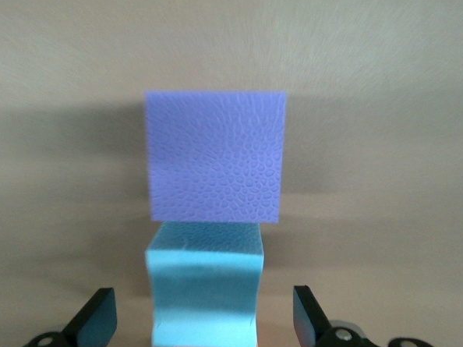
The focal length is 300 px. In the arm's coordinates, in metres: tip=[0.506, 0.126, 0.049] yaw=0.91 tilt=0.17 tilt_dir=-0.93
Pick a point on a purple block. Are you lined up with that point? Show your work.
Purple block: pixel (215, 143)
Spot straight below the gripper: (205, 293)
Gap right in the picture ≈ 0.008 m
Gap up in the picture ≈ 0.083 m
Picture right, in the arm's axes = (cos(yaw), sin(yaw)) = (cos(0.91), sin(0.91)) = (0.614, 0.790)
Picture up, in the arm's axes = (-sin(yaw), cos(yaw)) = (-0.790, 0.614)
Move = gap right × picture right + gap up × picture up = 0.008 × (0.614, 0.790) + 0.083 × (-0.790, 0.614) = (-0.061, 0.057) m
New position = tip + move = (0.506, 0.126) + (-0.061, 0.057) = (0.445, 0.183) m
Length of the move = √((-0.061)² + 0.057²) = 0.083 m
Lined up (within 0.02 m)? 0.083 ≥ 0.02, so no
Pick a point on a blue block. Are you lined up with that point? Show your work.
Blue block: pixel (204, 266)
Spot straight below the gripper: (205, 293)
Gap right in the picture ≈ 0.002 m
Gap up in the picture ≈ 0.028 m
Picture right, in the arm's axes = (cos(yaw), sin(yaw)) = (cos(0.91), sin(0.91)) = (0.614, 0.790)
Picture up, in the arm's axes = (-sin(yaw), cos(yaw)) = (-0.790, 0.614)
Move = gap right × picture right + gap up × picture up = 0.002 × (0.614, 0.790) + 0.028 × (-0.790, 0.614) = (-0.021, 0.019) m
New position = tip + move = (0.506, 0.126) + (-0.021, 0.019) = (0.485, 0.145) m
Length of the move = √((-0.021)² + 0.019²) = 0.028 m
Lined up (within 0.02 m)? 0.028 ≥ 0.02, so no
